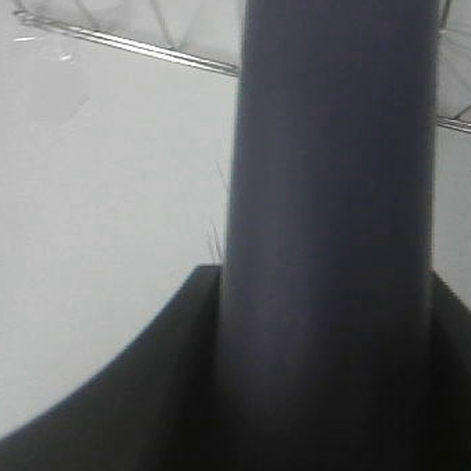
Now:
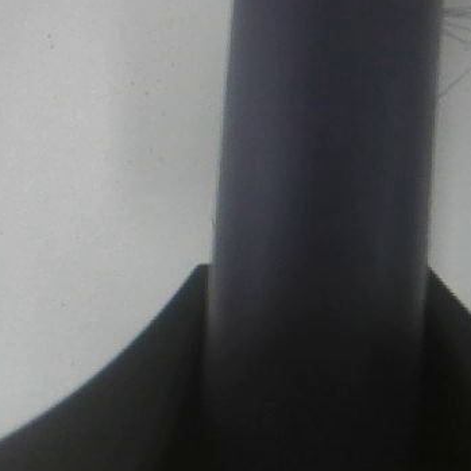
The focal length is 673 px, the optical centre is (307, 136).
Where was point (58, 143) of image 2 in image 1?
hidden
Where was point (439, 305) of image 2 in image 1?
on the gripper
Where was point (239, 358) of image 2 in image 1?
moved
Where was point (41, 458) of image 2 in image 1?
on the gripper
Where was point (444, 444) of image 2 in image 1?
on the gripper
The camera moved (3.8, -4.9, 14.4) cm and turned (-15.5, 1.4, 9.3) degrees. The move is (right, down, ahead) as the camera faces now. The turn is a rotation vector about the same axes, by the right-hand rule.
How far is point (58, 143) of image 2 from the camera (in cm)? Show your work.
Same point in image 1: hidden, so can't triangulate
Depth ≈ 20.5 cm
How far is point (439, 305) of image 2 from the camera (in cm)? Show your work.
Same point in image 1: it moves with the camera, so can't triangulate
Depth ≈ 10.0 cm
